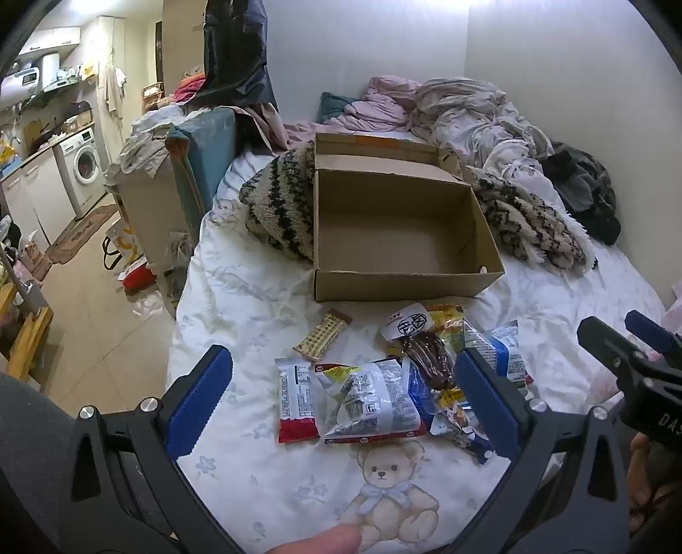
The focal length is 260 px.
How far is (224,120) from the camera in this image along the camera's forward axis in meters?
0.65

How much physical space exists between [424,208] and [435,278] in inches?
7.80

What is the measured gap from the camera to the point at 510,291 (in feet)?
1.30

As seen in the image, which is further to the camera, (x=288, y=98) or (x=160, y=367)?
(x=288, y=98)

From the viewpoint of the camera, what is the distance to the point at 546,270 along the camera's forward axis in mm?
457

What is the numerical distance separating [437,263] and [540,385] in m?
0.28

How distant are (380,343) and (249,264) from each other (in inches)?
10.20

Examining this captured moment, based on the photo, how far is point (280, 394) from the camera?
10.36 inches

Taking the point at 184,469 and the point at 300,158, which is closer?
the point at 184,469

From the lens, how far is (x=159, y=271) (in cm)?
79.1

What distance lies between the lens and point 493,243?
370 millimetres

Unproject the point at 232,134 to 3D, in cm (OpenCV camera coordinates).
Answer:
(-39.5, -49.8, 79.2)

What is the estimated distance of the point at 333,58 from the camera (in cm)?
125.5

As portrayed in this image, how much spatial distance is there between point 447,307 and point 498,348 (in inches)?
4.07

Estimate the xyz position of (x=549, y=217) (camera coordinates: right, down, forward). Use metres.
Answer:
(0.468, -0.127, 0.450)

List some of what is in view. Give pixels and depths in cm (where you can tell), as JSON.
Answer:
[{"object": "red-and-white packet", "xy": [296, 400], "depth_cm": 25.8}, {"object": "tiled floor", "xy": [97, 298]}, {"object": "dark brown meat snack", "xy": [430, 354], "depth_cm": 29.2}, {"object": "washing machine", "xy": [84, 166]}, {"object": "empty open cardboard box", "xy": [400, 285], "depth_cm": 35.1}, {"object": "beige bar", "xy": [322, 337], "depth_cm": 33.0}]

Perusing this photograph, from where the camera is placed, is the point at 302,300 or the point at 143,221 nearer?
the point at 302,300

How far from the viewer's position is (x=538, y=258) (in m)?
0.45
